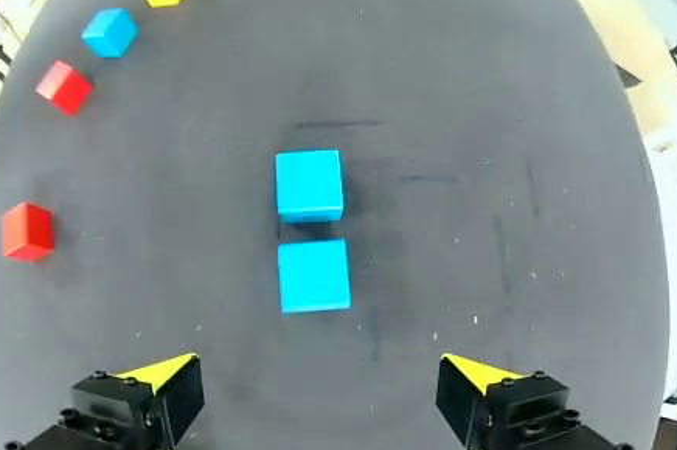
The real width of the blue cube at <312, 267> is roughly 30 millimetres.
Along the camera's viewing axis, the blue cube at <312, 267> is 145 millimetres out.
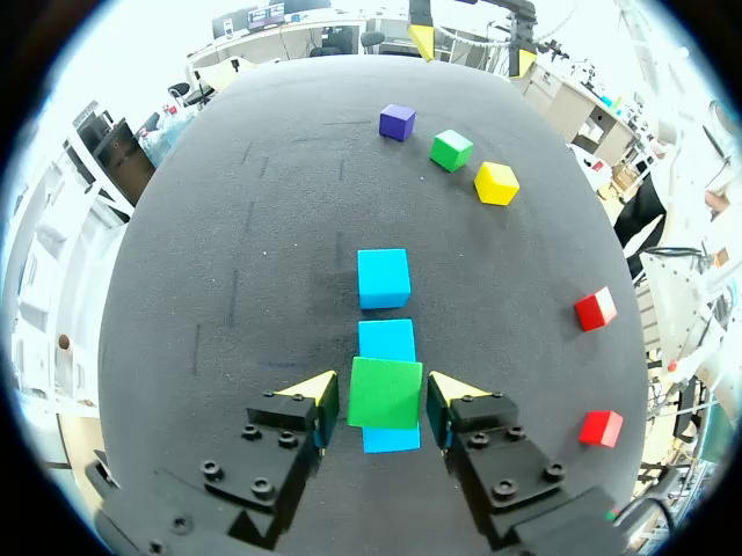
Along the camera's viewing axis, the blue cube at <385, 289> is 144 millimetres out.
